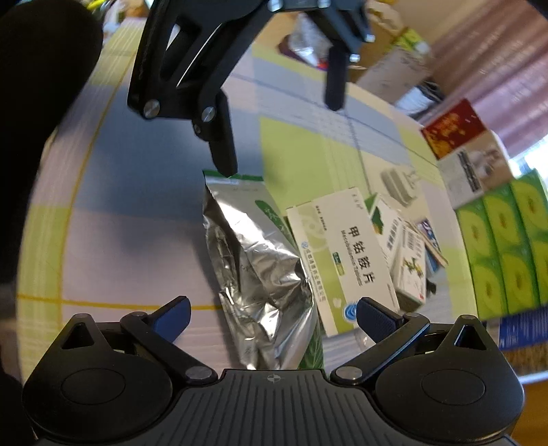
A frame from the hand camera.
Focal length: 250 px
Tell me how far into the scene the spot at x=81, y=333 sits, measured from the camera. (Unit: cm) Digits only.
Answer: 6.5
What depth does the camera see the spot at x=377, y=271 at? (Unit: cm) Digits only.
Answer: 20.9
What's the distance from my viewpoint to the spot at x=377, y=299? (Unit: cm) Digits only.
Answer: 20.3
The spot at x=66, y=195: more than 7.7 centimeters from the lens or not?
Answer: yes
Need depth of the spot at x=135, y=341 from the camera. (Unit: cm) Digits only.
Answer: 6.8
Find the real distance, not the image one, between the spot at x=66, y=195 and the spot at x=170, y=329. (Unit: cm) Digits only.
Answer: 13.4
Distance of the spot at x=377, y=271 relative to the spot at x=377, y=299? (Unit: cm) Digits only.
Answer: 2.4
